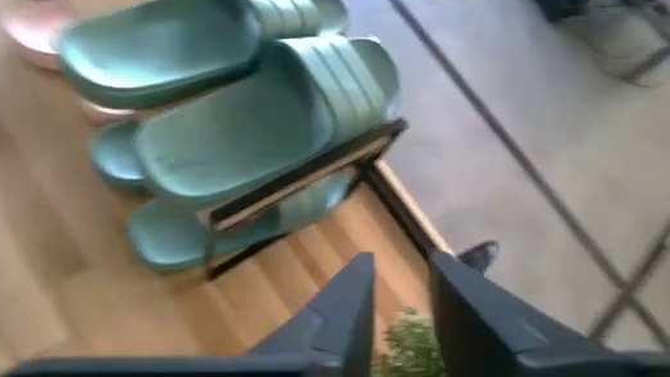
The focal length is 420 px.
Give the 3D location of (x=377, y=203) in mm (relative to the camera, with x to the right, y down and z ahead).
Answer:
(58, 20, 561)

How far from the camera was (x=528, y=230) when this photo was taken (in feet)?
5.726

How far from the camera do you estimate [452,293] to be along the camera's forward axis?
8.3 centimetres

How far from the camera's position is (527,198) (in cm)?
183.0

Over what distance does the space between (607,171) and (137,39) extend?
2347mm

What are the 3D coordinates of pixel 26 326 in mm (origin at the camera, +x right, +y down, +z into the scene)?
(-276, 123, 392)

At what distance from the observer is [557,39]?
2.463 m

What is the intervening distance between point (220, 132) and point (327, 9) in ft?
0.665

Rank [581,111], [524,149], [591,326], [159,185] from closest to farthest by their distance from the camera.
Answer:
[159,185] < [591,326] < [524,149] < [581,111]

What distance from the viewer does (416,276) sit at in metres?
0.530

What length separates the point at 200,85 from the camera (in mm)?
363

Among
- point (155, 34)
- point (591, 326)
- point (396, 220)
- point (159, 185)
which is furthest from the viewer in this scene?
point (591, 326)

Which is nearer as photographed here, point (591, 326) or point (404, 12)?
point (591, 326)

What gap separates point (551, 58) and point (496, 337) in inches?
107.33

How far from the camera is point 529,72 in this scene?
7.351ft

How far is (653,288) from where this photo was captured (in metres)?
1.825

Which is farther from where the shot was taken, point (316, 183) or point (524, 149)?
point (524, 149)

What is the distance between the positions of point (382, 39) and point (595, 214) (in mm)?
1330

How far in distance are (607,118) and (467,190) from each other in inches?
47.30

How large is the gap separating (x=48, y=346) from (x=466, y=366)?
43.5cm

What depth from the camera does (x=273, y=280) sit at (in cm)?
47.5

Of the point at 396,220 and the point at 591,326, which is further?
the point at 591,326

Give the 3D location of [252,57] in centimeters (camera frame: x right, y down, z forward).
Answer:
(-7.1, -11.4, 37.3)
